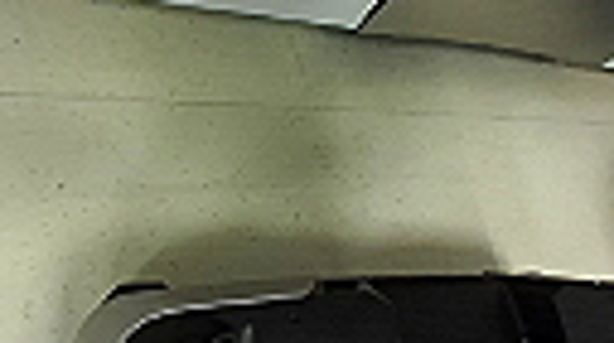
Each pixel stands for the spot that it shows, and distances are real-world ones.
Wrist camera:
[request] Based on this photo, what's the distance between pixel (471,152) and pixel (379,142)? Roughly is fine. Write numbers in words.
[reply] Two hundred fourteen millimetres
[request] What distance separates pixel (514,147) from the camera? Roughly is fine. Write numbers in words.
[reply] Nine hundred nineteen millimetres
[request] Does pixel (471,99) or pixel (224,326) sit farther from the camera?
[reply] Pixel (471,99)
